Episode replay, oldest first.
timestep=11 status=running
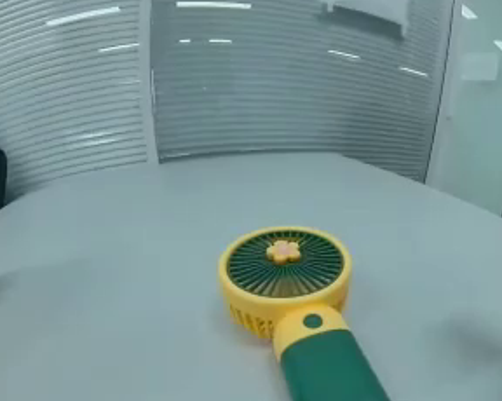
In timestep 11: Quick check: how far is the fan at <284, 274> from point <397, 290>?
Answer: 4.2 inches
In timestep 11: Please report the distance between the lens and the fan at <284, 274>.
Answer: 5.1 inches
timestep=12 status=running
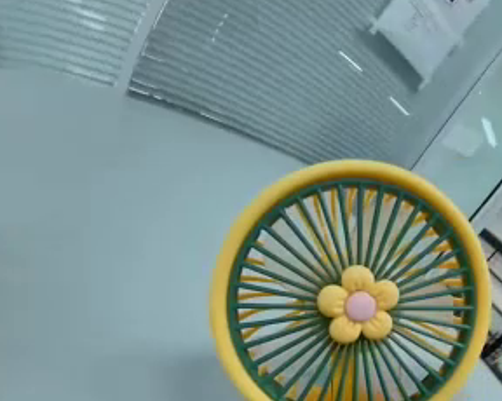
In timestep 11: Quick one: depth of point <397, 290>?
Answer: 6.7 inches
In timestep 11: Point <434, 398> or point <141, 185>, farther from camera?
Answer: point <141, 185>
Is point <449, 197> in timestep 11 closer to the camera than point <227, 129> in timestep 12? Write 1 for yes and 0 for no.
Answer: 1
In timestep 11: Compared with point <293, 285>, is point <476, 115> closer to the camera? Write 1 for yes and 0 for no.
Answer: 0
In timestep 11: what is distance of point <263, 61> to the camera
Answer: 34.3 inches
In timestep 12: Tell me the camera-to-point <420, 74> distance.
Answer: 34.6 inches
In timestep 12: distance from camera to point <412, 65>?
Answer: 33.7 inches
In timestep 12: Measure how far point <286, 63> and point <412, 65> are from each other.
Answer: 18.6 inches
